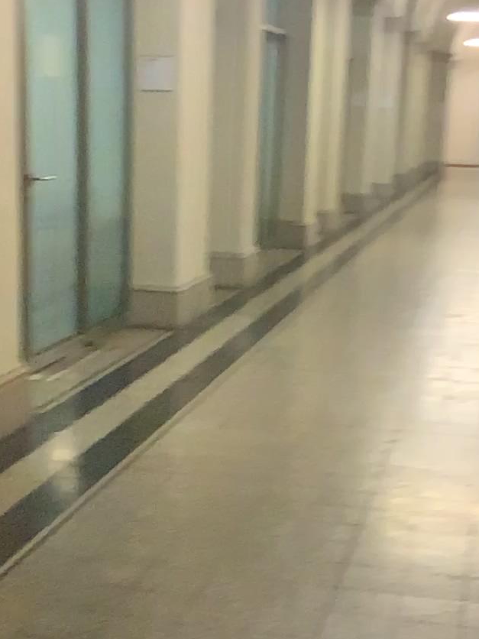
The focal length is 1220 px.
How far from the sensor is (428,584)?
148 inches

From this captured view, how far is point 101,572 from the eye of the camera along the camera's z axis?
12.4 feet

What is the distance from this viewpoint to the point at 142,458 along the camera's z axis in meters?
4.93

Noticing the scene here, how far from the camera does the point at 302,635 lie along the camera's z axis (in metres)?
3.37
